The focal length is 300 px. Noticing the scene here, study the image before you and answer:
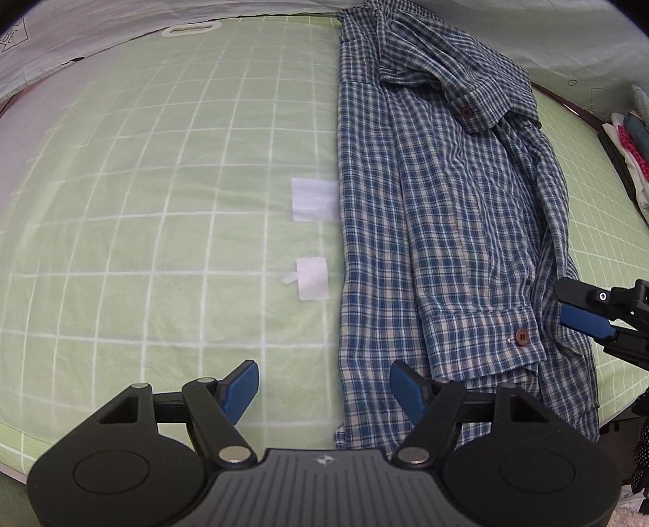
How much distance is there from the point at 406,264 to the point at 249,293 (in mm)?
107

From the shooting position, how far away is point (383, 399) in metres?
0.166

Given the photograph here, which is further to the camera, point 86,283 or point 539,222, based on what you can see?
point 539,222

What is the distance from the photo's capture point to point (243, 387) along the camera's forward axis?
4.43 inches

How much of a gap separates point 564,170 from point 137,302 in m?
0.557

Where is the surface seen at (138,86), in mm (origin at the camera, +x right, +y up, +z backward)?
(-207, 233, -242)

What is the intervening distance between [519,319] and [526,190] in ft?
0.611

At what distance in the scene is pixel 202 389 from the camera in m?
0.089

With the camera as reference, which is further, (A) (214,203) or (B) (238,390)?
(A) (214,203)

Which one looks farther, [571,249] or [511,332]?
[571,249]

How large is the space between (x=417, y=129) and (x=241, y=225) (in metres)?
0.179

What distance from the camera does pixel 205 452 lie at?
0.060 meters

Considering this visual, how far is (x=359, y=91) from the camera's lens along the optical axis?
263 millimetres

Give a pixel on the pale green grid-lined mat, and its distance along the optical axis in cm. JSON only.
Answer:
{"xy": [162, 202], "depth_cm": 19.5}

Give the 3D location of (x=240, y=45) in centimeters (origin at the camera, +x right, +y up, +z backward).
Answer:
(-10.3, 32.3, -29.4)

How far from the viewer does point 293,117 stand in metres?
0.248

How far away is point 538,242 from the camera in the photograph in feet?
0.802

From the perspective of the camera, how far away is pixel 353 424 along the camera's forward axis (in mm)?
157
